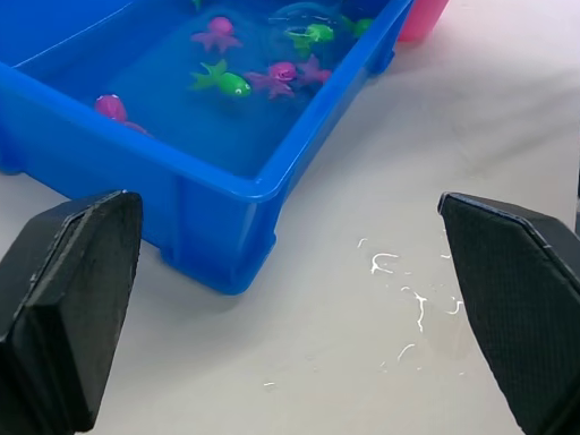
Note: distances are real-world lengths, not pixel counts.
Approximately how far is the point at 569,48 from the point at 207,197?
1.353ft

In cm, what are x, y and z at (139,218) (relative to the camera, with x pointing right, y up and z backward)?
(-3.4, 0.0, -9.8)

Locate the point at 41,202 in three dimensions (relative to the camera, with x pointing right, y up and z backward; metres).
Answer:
(-0.124, 0.008, -0.214)

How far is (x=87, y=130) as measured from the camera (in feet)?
0.520

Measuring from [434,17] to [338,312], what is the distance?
0.933 feet

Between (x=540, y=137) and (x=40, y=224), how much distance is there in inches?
13.73

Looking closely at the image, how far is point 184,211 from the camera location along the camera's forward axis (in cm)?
17.6

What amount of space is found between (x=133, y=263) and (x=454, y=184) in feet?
0.777

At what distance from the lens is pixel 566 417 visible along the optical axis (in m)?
0.064

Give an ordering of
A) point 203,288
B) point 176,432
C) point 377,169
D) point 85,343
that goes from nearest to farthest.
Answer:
1. point 85,343
2. point 176,432
3. point 203,288
4. point 377,169

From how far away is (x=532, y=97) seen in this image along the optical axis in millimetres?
360

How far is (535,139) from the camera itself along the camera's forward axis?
1.073 ft

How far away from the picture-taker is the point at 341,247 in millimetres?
235

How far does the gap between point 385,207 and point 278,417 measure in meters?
0.132

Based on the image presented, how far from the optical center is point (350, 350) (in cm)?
20.1

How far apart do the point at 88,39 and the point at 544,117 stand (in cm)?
32.9

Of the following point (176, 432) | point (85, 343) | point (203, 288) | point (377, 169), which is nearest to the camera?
point (85, 343)

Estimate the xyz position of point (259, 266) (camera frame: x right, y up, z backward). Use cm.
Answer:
(-1.4, -2.3, -20.6)

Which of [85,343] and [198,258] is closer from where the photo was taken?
[85,343]

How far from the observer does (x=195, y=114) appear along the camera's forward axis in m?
0.255

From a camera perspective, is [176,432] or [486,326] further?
[176,432]

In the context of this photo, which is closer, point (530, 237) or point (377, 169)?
point (530, 237)

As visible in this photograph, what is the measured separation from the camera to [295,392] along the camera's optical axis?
0.606 ft
